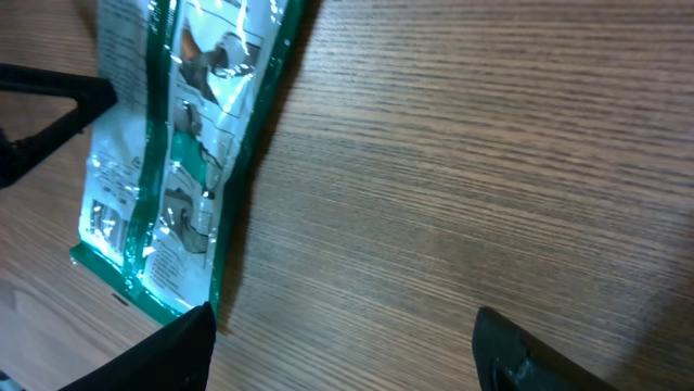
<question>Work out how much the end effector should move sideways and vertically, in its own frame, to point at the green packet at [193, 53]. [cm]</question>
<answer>Left 7.8 centimeters and up 6.2 centimeters.</answer>
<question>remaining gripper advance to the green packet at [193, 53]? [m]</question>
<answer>0.121 meters.</answer>
